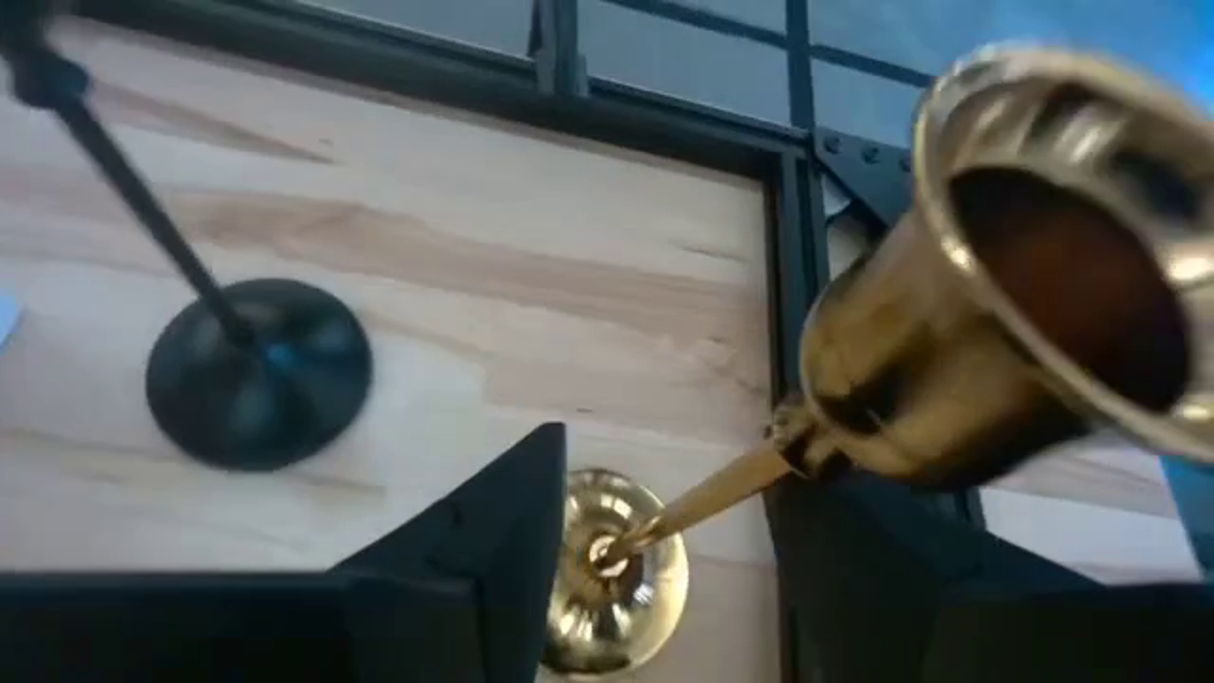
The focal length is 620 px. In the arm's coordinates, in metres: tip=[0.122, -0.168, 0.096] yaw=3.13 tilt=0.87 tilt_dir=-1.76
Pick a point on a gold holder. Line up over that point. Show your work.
Gold holder: at (996, 338)
Going straight down, the gripper lands at: (573, 554)
Error right in the image ≈ 0.012 m
Error up in the image ≈ -0.009 m (measured in the arm's xy plane; from this camera angle, the point appears above the landing spot)
Image right, in the arm's axes = (cos(yaw), sin(yaw)) = (cos(3.13), sin(3.13)) = (-1.000, 0.012)
Image up, in the arm's axes = (-sin(yaw), cos(yaw)) = (-0.012, -1.000)
Move = error right · image right + error up · image up = 0.012 · (-1.000, 0.012) + (-0.009) · (-0.012, -1.000) = (-0.012, 0.009) m
Target = tip + move = (0.122, -0.168) + (-0.012, 0.009) = (0.110, -0.159) m
Distance to move = √((-0.012)² + 0.009²) = 0.015 m
Lined up to begin with (within 0.02 m)? 0.015 < 0.02, so yes
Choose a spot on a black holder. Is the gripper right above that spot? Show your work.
Black holder: at (258, 367)
Going straight down, the gripper lands at: (573, 554)
Error right in the image ≈ -0.110 m
Error up in the image ≈ 0.054 m
Image right, in the arm's axes = (cos(yaw), sin(yaw)) = (cos(3.13), sin(3.13)) = (-1.000, 0.012)
Image up, in the arm's axes = (-sin(yaw), cos(yaw)) = (-0.012, -1.000)
Move = error right · image right + error up · image up = -0.110 · (-1.000, 0.012) + 0.054 · (-0.012, -1.000) = (0.109, -0.055) m
Target = tip + move = (0.122, -0.168) + (0.109, -0.055) = (0.231, -0.223) m
Distance to move = √(0.109² + (-0.055)²) = 0.122 m
Lined up (within 0.02 m)? 0.122 ≥ 0.02, so no
